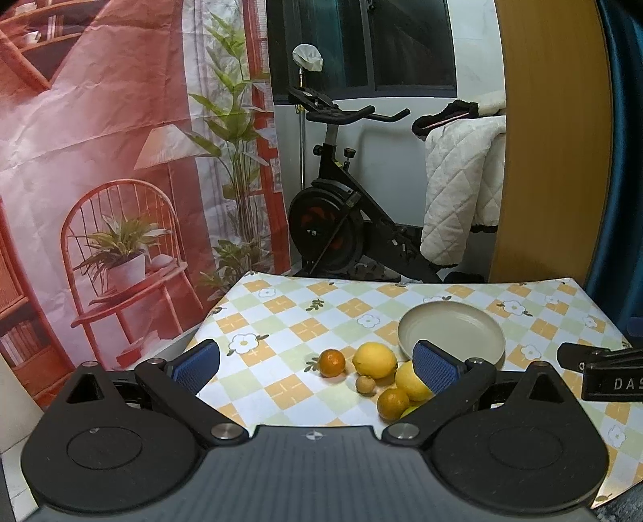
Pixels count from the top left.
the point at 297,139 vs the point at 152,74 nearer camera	The point at 152,74.
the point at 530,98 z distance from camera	51 cm.
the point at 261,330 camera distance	56 cm.
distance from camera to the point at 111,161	67 cm.
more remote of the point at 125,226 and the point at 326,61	The point at 326,61.
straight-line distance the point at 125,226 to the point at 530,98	118 cm.
